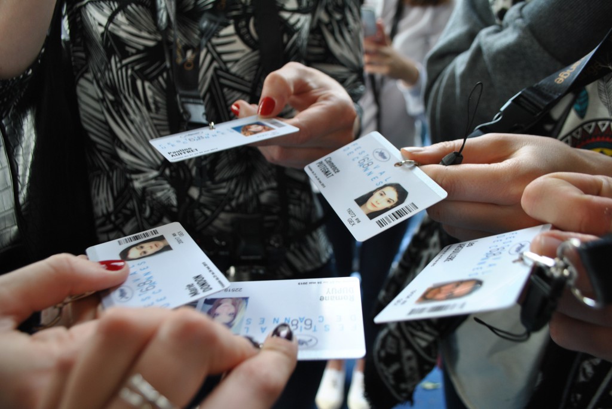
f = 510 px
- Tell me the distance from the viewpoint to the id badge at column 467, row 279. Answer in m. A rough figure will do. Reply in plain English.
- Maybe 0.23 m.
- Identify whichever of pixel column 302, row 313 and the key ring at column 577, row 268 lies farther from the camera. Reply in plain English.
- Pixel column 302, row 313, it's more distant.
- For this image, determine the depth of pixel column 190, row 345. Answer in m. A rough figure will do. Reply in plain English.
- It's roughly 0.19 m from the lens.
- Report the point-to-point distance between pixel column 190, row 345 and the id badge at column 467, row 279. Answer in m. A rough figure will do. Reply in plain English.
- It comes to 0.12 m.
